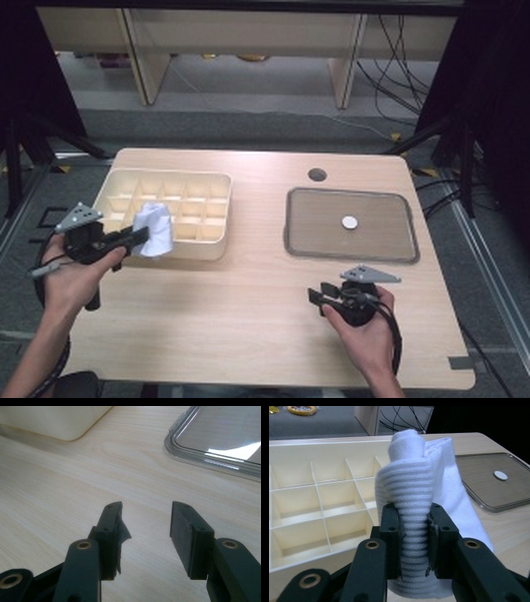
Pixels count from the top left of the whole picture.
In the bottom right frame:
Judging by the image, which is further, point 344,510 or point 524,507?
point 524,507

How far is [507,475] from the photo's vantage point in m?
0.496

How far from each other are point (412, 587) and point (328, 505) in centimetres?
24.1

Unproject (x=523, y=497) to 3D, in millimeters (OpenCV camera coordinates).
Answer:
(302, -15, 434)

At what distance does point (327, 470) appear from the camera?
0.318 m

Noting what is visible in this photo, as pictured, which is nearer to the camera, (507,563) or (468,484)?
(507,563)

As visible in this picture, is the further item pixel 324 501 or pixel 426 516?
pixel 324 501

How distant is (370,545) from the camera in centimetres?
7.1

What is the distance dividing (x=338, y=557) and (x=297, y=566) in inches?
1.40

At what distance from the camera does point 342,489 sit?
11.14 inches

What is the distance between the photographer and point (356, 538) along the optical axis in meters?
0.263

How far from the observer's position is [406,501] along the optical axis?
3.65 inches

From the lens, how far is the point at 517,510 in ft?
1.306

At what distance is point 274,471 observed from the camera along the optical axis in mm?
278

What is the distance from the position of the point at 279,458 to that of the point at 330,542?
0.153 metres

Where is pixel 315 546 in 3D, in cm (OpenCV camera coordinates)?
(-11.6, 5.8, 24.2)

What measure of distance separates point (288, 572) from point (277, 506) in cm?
13.6
